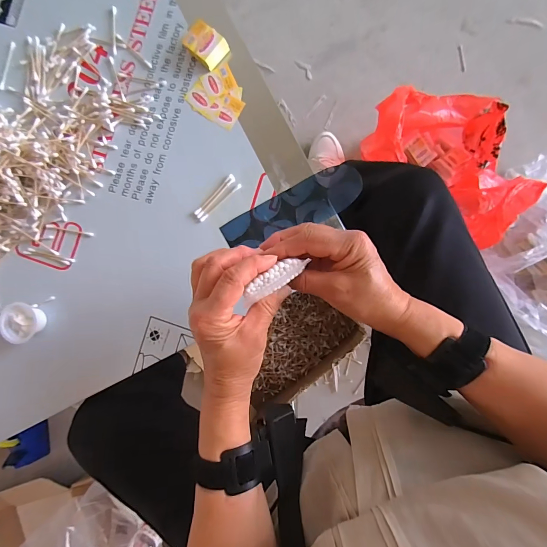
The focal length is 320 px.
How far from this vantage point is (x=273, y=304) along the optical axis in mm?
287

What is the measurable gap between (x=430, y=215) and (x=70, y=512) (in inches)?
42.26

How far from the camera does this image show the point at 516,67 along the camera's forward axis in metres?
0.840

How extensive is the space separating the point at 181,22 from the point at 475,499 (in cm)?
61.3

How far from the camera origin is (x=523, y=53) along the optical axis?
2.762ft

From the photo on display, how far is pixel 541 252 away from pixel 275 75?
773mm

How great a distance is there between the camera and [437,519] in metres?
0.194

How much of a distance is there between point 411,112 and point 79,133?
0.614 metres

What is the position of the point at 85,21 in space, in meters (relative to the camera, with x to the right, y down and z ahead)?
(-0.271, -0.365, 0.468)

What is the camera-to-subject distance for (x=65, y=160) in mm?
456

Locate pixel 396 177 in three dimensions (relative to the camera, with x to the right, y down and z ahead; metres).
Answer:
(0.169, -0.132, 0.443)

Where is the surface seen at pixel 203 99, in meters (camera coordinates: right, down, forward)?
(-0.097, -0.242, 0.450)

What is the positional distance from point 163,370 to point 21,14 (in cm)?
56.9

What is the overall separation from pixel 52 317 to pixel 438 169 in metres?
0.840

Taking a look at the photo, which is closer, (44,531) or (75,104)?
(75,104)

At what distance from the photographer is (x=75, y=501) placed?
0.835 m

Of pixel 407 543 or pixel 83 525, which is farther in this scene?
pixel 83 525

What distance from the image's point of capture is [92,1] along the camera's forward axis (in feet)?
1.541

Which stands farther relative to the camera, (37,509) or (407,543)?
(37,509)

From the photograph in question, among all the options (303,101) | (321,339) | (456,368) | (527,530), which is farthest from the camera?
(303,101)

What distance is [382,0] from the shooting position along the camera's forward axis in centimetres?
89.6

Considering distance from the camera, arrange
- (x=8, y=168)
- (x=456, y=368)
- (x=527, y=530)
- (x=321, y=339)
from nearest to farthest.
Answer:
(x=527, y=530) → (x=456, y=368) → (x=8, y=168) → (x=321, y=339)

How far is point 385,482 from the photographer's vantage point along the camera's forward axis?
0.870 feet
